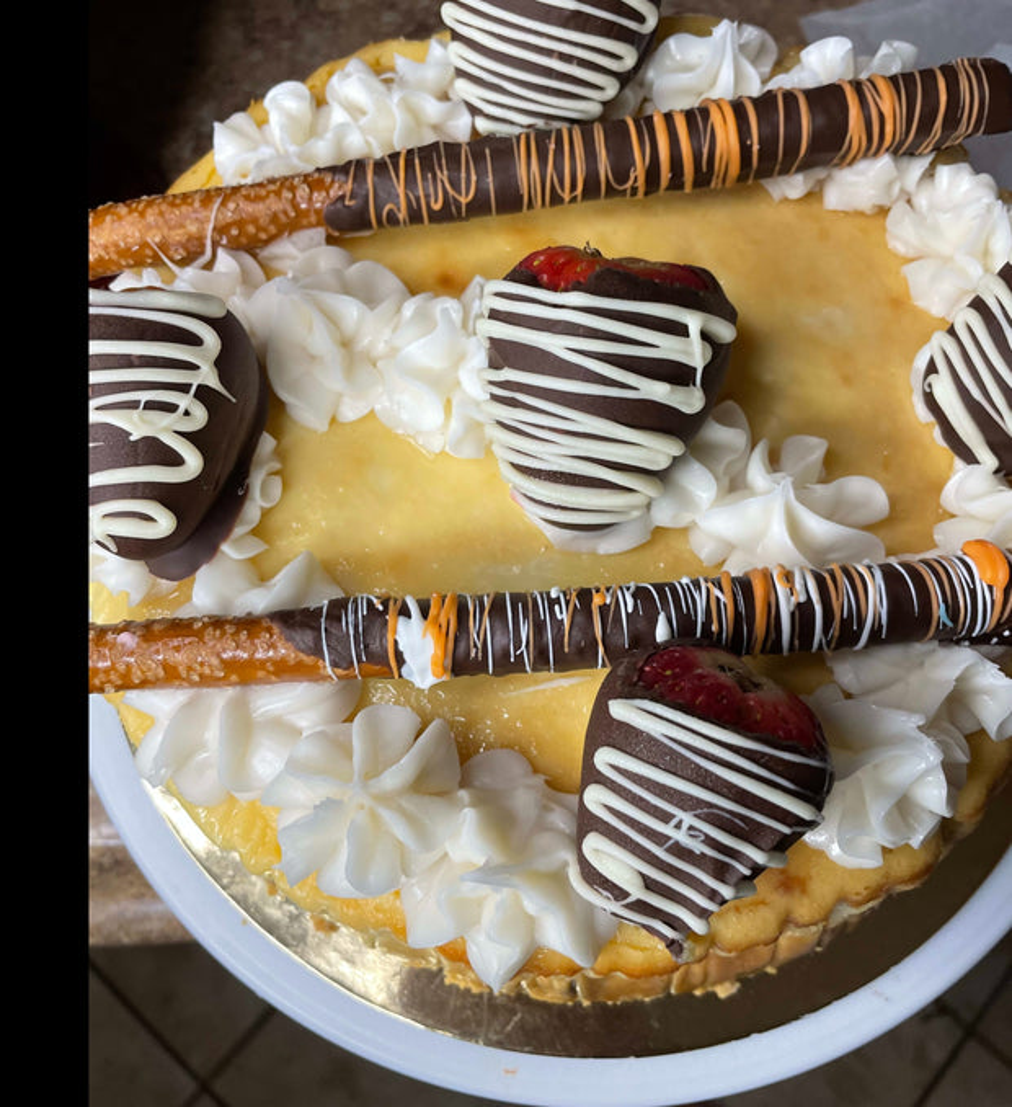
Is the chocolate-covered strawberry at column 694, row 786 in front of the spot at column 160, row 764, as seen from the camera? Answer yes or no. yes
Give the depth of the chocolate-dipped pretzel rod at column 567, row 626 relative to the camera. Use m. From the viewpoint of this photo, the chocolate-dipped pretzel rod at column 567, row 626 is 0.288 m away.
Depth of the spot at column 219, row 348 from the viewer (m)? The distance from the camera to the spot at column 219, row 348 is 0.300 m.
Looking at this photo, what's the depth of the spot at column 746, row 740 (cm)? From the lens, the spot at column 746, row 740 is about 26.0 cm away.
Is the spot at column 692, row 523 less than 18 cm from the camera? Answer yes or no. no
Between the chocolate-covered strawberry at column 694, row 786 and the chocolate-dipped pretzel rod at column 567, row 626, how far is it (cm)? distance from the chocolate-dipped pretzel rod at column 567, row 626 to the chocolate-covered strawberry at column 694, row 786 is roughly 4.3 cm
